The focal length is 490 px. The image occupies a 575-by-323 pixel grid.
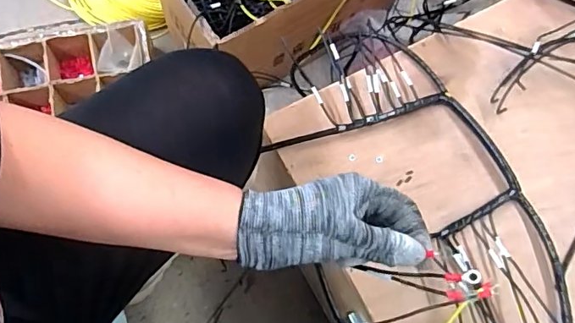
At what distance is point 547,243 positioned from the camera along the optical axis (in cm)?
57.2

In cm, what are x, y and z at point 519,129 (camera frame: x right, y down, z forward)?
(28.4, -3.9, 62.4)

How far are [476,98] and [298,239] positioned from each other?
0.392m

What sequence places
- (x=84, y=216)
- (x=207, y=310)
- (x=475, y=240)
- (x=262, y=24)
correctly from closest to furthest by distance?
(x=84, y=216)
(x=475, y=240)
(x=262, y=24)
(x=207, y=310)

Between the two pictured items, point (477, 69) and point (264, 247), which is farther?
point (477, 69)

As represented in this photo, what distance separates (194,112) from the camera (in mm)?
394

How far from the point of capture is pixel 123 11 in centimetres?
89.7

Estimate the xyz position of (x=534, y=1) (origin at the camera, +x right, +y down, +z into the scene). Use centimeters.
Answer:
(32.7, -21.4, 67.7)

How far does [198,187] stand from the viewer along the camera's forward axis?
1.130 feet

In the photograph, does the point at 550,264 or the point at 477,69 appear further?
the point at 477,69

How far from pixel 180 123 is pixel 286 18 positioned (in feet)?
1.300

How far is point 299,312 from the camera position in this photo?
80.7cm

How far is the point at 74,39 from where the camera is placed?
32.32 inches

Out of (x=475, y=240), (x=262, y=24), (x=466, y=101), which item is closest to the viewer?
(x=475, y=240)

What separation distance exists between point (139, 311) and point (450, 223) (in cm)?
50.7

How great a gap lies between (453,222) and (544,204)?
0.377 ft

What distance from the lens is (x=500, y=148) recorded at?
614 millimetres

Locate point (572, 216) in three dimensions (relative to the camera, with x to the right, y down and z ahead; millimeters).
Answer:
(329, 64, 593)

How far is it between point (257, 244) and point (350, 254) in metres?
0.065

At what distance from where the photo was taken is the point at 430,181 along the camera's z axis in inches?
23.25

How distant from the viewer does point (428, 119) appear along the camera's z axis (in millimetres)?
611

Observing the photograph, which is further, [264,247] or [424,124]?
[424,124]

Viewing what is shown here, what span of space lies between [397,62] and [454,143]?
0.121 metres
